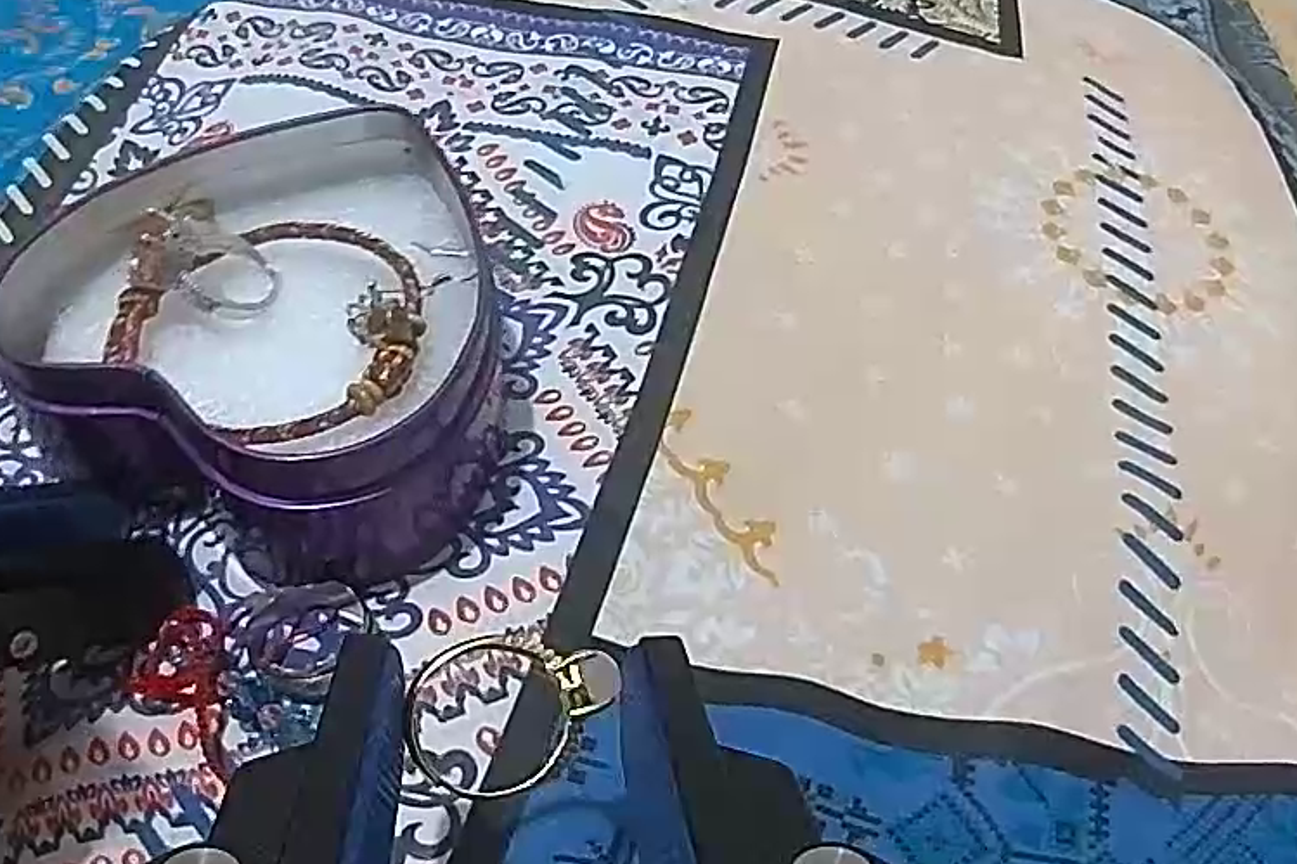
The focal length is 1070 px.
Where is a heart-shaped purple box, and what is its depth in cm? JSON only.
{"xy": [361, 502], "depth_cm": 16.8}
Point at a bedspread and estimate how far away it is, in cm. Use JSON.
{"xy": [852, 42], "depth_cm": 28.7}
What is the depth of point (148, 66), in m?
0.29
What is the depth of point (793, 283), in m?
0.23
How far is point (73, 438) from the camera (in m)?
0.19
